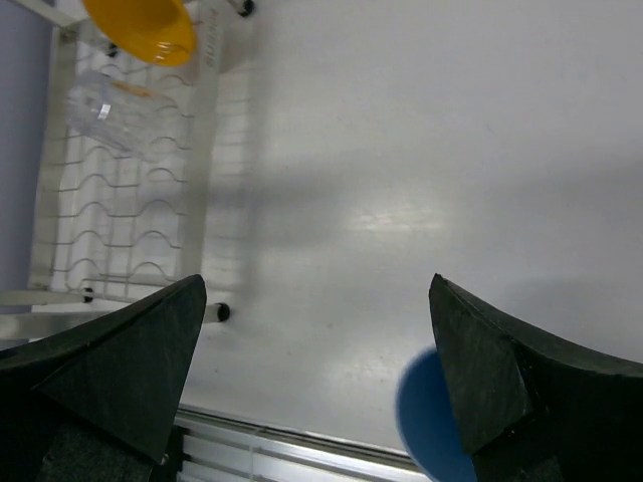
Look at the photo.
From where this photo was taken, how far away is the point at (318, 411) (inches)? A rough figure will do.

16 inches

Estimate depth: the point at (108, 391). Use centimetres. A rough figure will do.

9 centimetres

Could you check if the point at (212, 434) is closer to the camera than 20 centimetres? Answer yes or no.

No

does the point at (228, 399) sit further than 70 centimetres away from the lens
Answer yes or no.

No

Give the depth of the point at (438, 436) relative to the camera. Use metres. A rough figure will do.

0.25 metres

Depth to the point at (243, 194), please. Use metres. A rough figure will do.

0.47 metres

